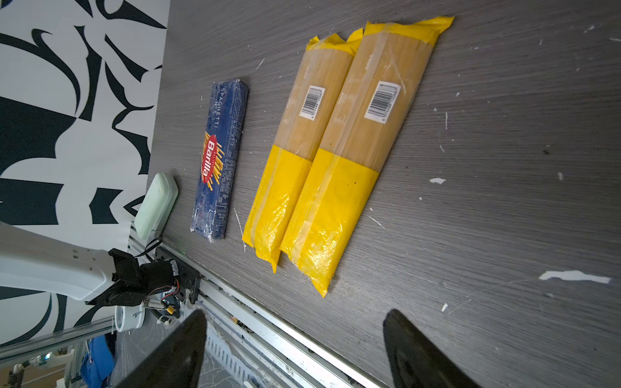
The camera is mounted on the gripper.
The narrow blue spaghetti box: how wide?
From the image, the width of the narrow blue spaghetti box is estimated at 0.068 m.
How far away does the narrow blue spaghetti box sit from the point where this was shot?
In camera coordinates, the narrow blue spaghetti box has a depth of 0.384 m.
